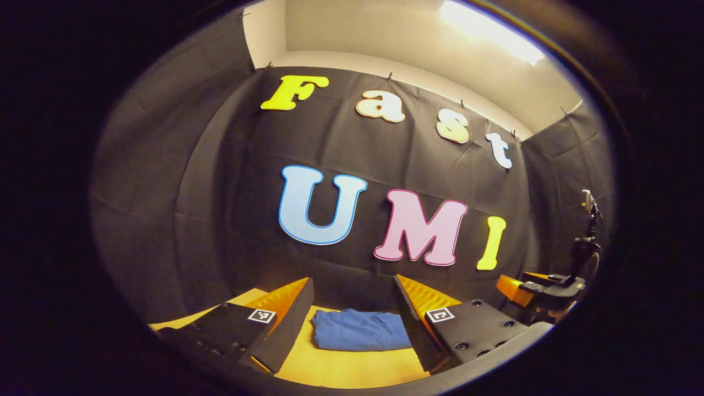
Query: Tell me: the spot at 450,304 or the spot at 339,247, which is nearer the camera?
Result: The spot at 450,304.
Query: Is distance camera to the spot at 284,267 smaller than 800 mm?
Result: Yep.
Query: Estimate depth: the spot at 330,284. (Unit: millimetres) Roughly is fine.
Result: ~563 mm.
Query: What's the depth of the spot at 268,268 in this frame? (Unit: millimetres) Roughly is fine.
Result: ~562 mm.
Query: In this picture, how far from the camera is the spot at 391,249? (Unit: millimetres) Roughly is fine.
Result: ~579 mm.
